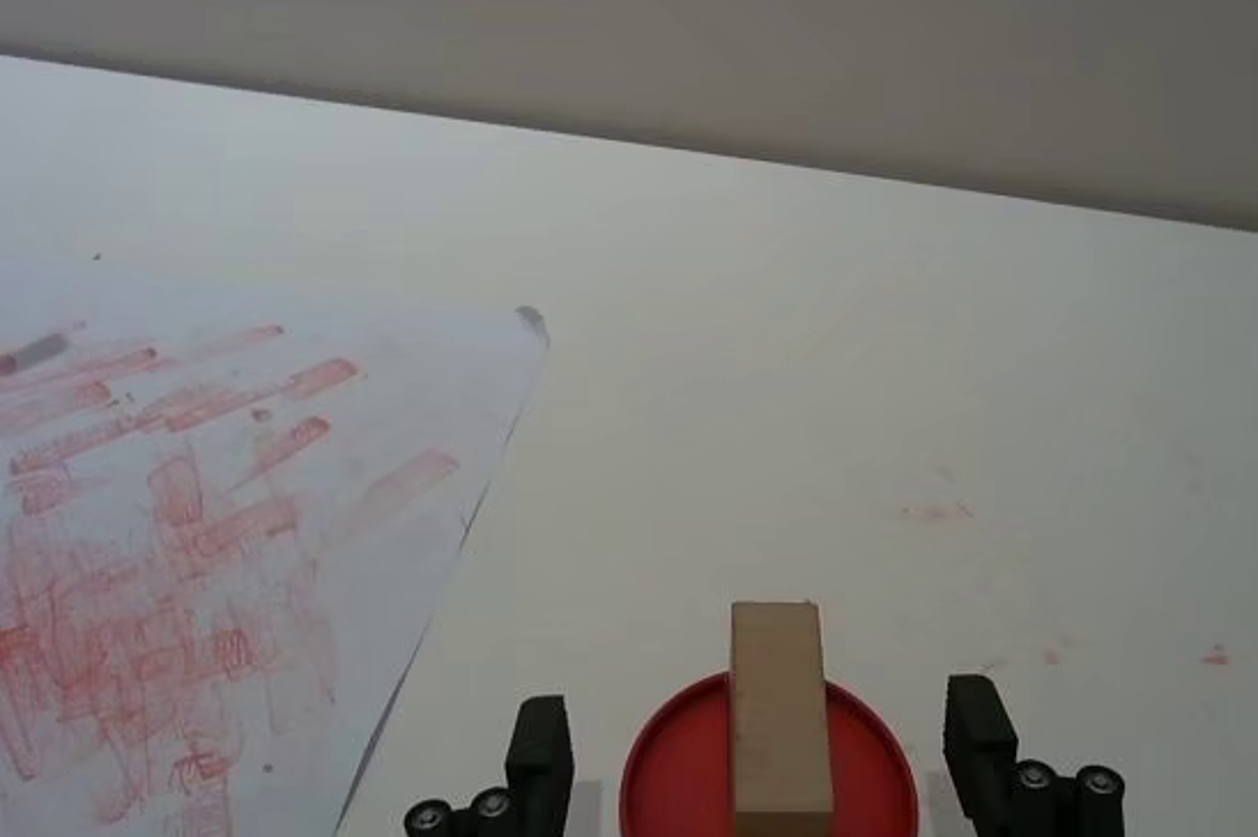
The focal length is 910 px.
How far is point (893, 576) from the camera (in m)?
0.245
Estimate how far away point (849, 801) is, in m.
0.195
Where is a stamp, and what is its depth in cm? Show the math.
Position in the image: (778, 700)
Edge pixels: (729, 739), (827, 736)
Span in pixels = √((827 - 729)² + (739 - 736)²) = 98 px
Actual span ≈ 1.9 cm
Distance = focal length × actual span / span in pixels = 910 × 1.9 / 98 = 17.6 cm
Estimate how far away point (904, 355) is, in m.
0.307
